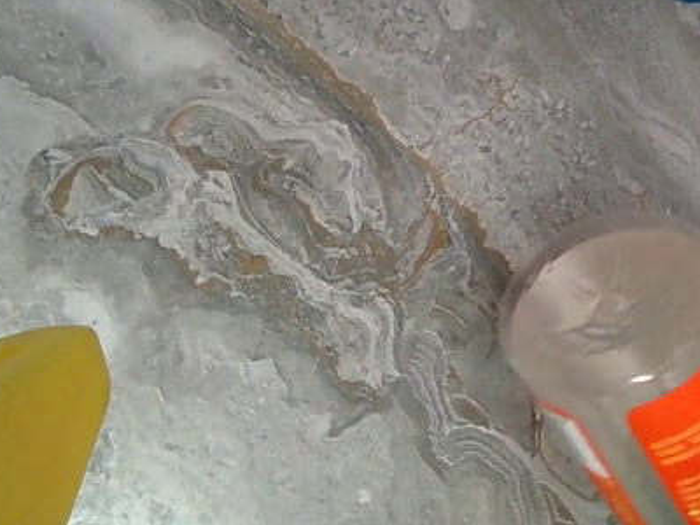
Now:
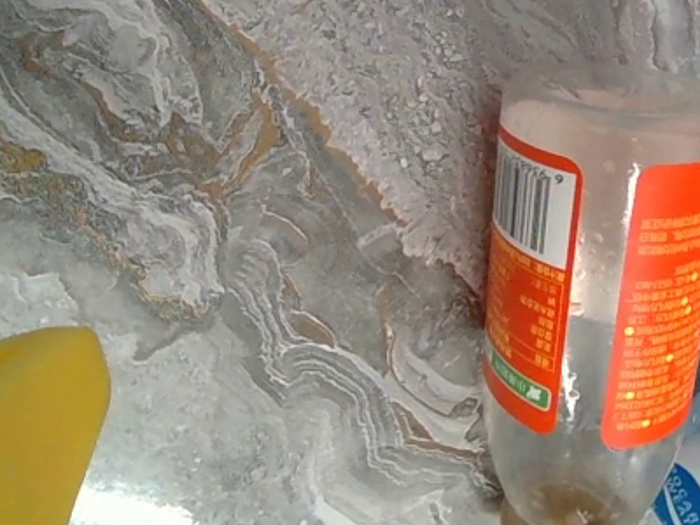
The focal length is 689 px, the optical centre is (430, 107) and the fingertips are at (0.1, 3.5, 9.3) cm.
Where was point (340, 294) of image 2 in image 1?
[495, 380]
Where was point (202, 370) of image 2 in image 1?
[381, 447]
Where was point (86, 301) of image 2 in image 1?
[293, 384]
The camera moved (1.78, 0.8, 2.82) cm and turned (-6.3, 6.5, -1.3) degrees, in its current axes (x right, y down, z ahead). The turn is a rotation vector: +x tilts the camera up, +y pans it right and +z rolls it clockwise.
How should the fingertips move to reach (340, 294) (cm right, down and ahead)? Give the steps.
In image 1: (495, 380)
Lens distortion: small
With the camera's turn undone = (495, 380) rotated by (6.3, -6.5, 1.3) degrees = (411, 295)
Disparity in x = 411 - 340 = 71 px
Pixels from centre = 411 - 430 = -19 px
Depth = (focal length * move right - pixels from centre * move ahead) / disparity = (689 * 1.78 - (-19) * 2.82) / 71 = (1226.42 - (-53.58)) / 71 = 1280 / 71 = 18.0 cm
Right of the camera = (x - centre x) * depth / focal length = (340 - 430) * 18.0 / 689 = -2.4 cm
Down from the camera = (y - centre y) * depth / focal length = (294 - 107) * 18.0 / 689 = 4.9 cm
From the fingertips = (right, down, depth) - fingertips = (-2.4, 4.9, 18.0) - (0.1, 3.5, 9.3) = (-2.5, 1.4, 8.7) cm
Between the fingers? no
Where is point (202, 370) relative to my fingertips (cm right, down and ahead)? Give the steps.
In image 1: (381, 447)
Lens distortion: small
With the camera's turn undone = (381, 447) rotated by (6.3, -6.5, 1.3) degrees = (299, 359)
Disparity in x = 299 - 202 = 97 px
Pixels from centre = 299 - 430 = -131 px
Depth = (focal length * move right - pixels from centre * move ahead) / disparity = (689 * 1.78 - (-131) * 2.82) / 97 = (1226.42 - (-369.42)) / 97 = 1595.84 / 97 = 16.5 cm
Right of the camera = (x - centre x) * depth / focal length = (202 - 430) * 16.5 / 689 = -5.5 cm
Down from the camera = (y - centre y) * depth / focal length = (370 - 107) * 16.5 / 689 = 6.3 cm
From the fingertips = (right, down, depth) - fingertips = (-5.5, 6.3, 16.5) - (0.1, 3.5, 9.3) = (-5.6, 2.8, 7.2) cm
Between the fingers? no
